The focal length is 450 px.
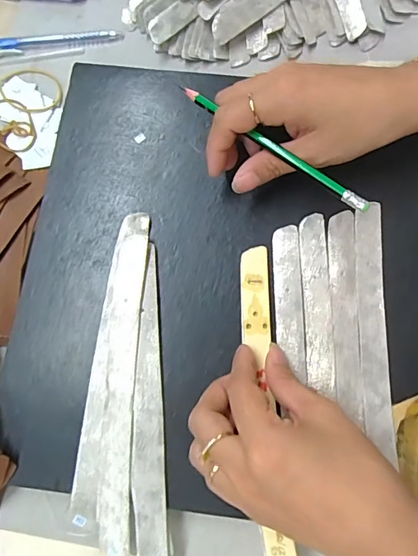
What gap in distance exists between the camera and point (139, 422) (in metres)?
0.305

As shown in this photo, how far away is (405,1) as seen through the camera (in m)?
0.349

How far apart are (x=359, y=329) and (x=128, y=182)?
7.57 inches

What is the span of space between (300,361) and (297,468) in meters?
0.090

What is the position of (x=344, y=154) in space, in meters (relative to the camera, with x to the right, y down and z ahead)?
(0.083, -0.076, 0.268)

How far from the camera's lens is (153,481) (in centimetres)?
30.2

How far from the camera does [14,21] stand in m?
0.373

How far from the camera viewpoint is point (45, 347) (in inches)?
12.52

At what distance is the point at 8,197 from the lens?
341mm

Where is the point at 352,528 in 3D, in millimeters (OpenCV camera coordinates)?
(69, 118, 226)

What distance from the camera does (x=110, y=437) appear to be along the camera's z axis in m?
0.303

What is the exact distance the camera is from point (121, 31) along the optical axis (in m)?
0.366

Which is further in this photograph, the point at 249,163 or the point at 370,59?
the point at 370,59

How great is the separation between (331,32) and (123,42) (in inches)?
6.90

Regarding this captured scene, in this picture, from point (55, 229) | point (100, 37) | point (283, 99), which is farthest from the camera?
point (100, 37)

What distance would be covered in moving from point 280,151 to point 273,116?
0.071 feet

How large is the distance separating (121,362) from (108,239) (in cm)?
8.5

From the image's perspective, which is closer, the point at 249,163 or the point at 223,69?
the point at 249,163

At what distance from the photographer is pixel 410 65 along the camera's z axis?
10.40 inches

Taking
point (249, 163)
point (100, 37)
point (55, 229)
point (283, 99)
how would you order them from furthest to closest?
point (100, 37)
point (55, 229)
point (249, 163)
point (283, 99)

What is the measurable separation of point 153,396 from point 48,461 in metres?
0.076

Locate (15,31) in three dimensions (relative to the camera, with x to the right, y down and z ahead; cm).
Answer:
(-16.3, -20.8, 37.2)

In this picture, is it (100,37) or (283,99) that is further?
(100,37)
